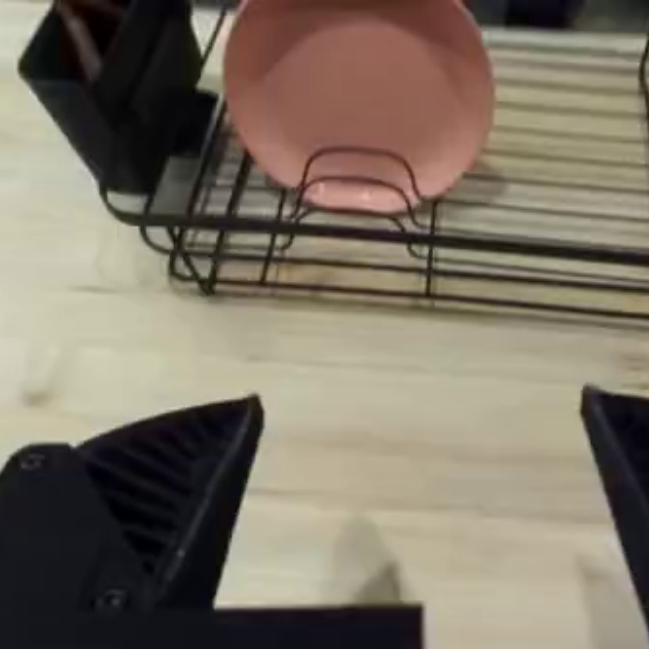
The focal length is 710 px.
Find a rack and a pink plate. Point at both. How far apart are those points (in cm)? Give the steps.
Rack: at (595, 223), depth ~ 52.5 cm
Pink plate: at (357, 75), depth ~ 47.2 cm
Difference across the image ~ 19.3 cm
Depth difference = 52.5 - 47.2 = 5.3 cm
Total distance = sqrt(difference across the image**2 + depth difference**2) = sqrt(19.3**2 + 5.3**2) = 20.0 cm
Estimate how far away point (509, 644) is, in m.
0.376
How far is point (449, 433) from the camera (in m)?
0.435
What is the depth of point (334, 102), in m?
0.484
